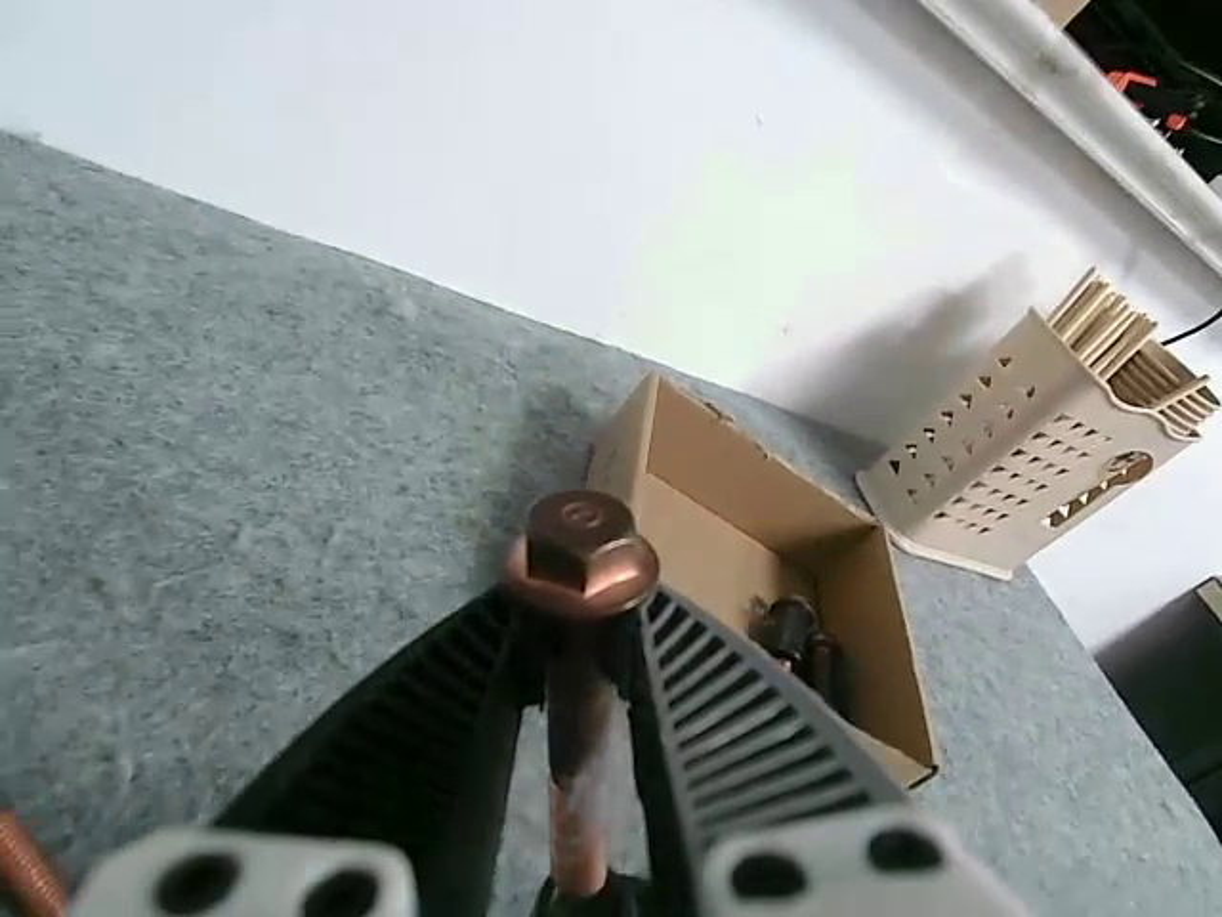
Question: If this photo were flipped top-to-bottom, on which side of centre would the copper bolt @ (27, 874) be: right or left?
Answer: Left.

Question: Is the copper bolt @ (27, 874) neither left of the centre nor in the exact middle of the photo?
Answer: No.

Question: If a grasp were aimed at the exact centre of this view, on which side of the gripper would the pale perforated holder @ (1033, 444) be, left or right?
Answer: Right.

